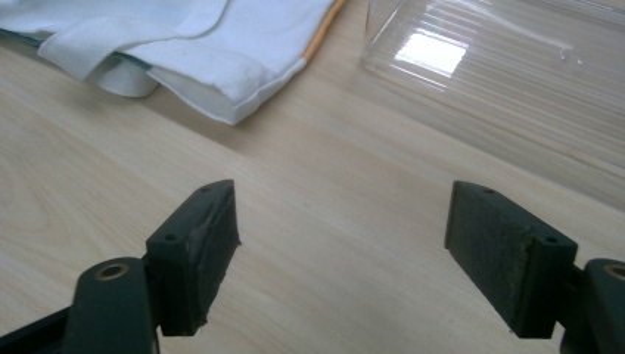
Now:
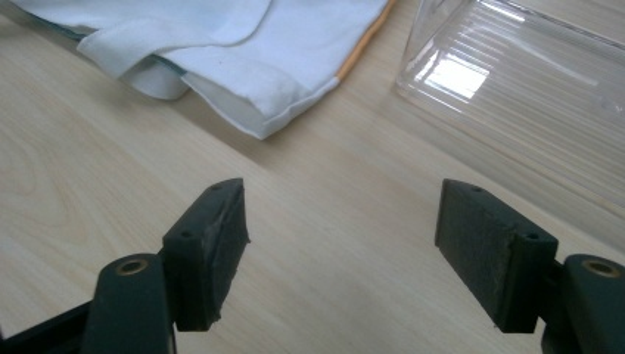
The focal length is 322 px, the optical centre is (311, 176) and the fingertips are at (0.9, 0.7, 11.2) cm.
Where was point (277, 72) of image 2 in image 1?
[242, 58]
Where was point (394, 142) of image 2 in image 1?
[365, 115]
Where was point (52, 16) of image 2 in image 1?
[11, 26]
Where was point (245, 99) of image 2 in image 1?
[212, 86]
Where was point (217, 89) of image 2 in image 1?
[183, 79]
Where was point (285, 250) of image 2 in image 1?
[266, 229]
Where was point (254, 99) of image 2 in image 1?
[221, 86]
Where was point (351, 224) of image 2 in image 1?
[329, 198]
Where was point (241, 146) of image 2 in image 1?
[214, 134]
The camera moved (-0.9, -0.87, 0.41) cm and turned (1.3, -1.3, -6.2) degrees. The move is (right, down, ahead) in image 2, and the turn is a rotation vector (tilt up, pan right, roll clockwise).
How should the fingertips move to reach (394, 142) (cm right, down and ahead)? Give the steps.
Match in image 1: (365, 115)
Lens distortion: small
With the camera's turn undone = (365, 115) rotated by (-1.3, 1.3, 6.2) degrees = (378, 129)
Shift in x = 378 - 394 = -16 px
Pixels from centre = 378 - 311 = 67 px
Depth = (focal length × move right - pixels from centre × move ahead) / shift = (322 × (-0.9) - 67 × 0.41) / (-16) = (-289.8 - 27.47) / (-16) = -317.27 / (-16) = 19.8 cm
Right of the camera = (x - centre x) × depth / focal length = (394 - 311) × 19.8 / 322 = 5.1 cm
Down from the camera = (y - centre y) × depth / focal length = (142 - 176) × 19.8 / 322 = -2.1 cm
From the fingertips = (right, down, depth) - fingertips = (5.1, -2.1, 19.8) - (0.9, 0.7, 11.2) = (4.2, -2.8, 8.6) cm
Is that point where the fingertips would close? no
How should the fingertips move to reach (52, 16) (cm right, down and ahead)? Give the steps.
Match in image 1: (11, 26)
Lens distortion: small, but the shift is too small to rely on once the turn is undone
Depth by eye ≈ 23.5 cm
Right of the camera ≈ -19.1 cm
Down from the camera ≈ -11.8 cm
From the fingertips = (right, down, depth) - fingertips = (-19.1, -11.8, 23.5) - (0.9, 0.7, 11.2) = (-20.0, -12.5, 12.3) cm
Is that point where the fingertips would close? no
